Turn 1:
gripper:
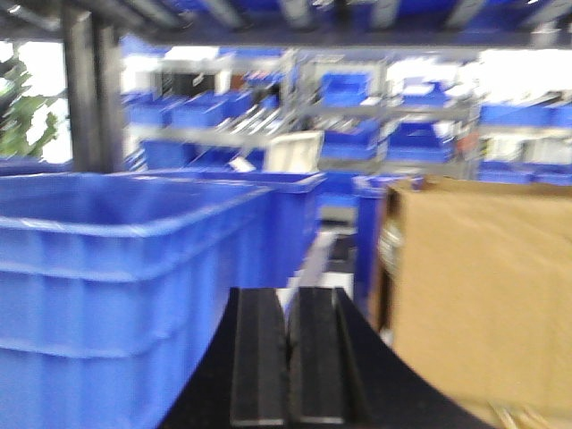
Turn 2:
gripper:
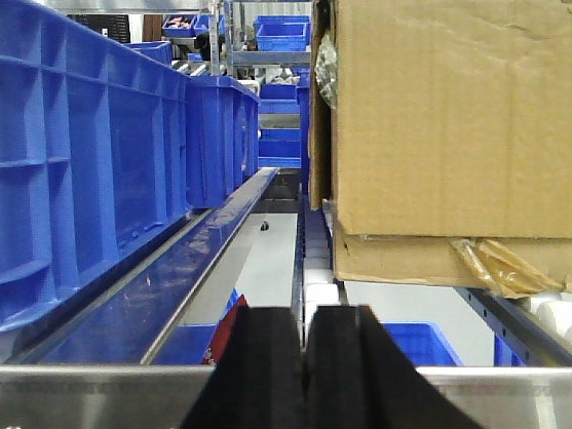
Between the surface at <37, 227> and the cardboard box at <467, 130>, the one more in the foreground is the surface at <37, 227>.
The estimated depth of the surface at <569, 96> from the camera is 0.303 m.
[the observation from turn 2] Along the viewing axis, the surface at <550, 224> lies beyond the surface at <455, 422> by 0.245 m.
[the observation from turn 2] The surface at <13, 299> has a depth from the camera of 0.258 m.
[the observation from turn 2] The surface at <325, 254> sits 0.403 m from the camera.
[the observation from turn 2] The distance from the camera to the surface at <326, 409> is 0.079 m.
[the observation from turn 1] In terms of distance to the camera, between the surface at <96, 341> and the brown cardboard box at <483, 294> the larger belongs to the brown cardboard box at <483, 294>.
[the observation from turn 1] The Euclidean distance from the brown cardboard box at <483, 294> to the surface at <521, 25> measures 0.731 m.
